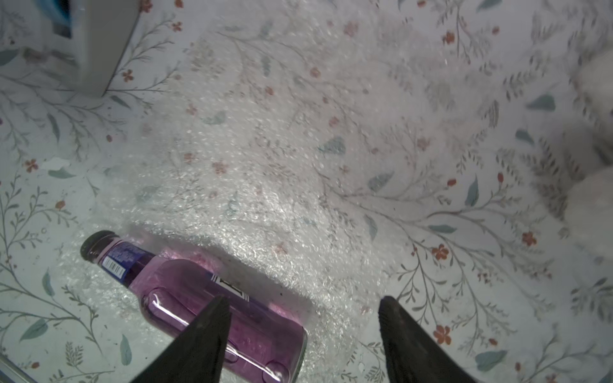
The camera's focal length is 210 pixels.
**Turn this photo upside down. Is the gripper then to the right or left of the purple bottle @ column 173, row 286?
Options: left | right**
left

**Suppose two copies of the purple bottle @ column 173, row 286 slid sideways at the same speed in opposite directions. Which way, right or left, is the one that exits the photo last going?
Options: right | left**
right

